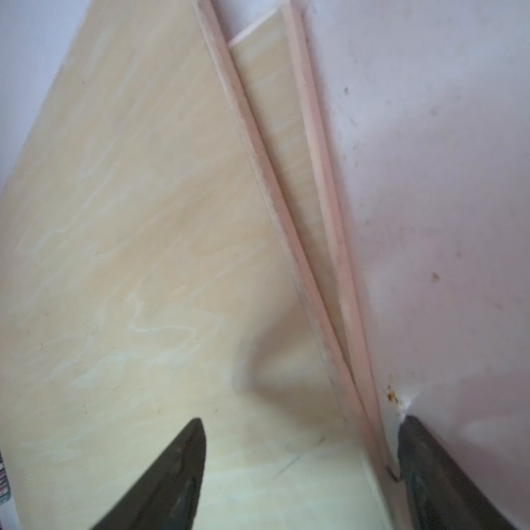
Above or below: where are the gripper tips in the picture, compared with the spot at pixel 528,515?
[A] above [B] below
A
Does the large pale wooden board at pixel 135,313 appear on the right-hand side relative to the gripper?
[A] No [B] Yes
A
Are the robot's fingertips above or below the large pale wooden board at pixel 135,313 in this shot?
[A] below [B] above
A
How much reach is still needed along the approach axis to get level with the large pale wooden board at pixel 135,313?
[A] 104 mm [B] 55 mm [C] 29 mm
B
